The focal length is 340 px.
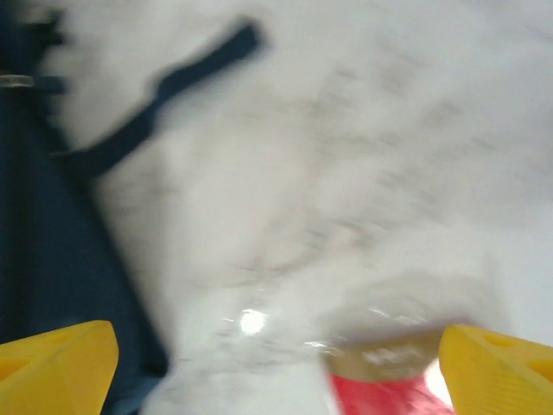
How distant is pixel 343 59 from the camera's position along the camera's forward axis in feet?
0.60

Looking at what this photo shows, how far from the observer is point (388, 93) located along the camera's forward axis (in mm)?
173

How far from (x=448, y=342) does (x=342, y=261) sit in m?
0.10

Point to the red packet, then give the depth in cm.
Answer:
(390, 393), 17.0 cm

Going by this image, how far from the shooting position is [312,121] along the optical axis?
7.48 inches

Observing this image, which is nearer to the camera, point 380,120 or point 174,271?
point 380,120

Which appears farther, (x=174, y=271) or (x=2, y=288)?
(x=174, y=271)

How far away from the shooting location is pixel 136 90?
9.51 inches

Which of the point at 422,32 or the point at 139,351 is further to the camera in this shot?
the point at 139,351

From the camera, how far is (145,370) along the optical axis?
227mm

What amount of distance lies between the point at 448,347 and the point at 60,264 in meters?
0.21

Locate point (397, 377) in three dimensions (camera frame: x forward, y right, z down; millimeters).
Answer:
(168, 60, 83)

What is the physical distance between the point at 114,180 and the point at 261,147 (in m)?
0.12

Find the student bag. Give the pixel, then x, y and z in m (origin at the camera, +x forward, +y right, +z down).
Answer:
[38, 224], at (0.204, -0.144, 0.008)

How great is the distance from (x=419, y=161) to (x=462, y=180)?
0.02 meters

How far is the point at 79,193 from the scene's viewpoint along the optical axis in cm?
23.6

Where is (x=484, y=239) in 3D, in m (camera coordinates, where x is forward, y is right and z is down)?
(0.158, 0.098, 0.013)

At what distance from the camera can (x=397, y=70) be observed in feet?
0.56

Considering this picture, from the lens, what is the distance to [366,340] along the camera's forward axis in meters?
0.18
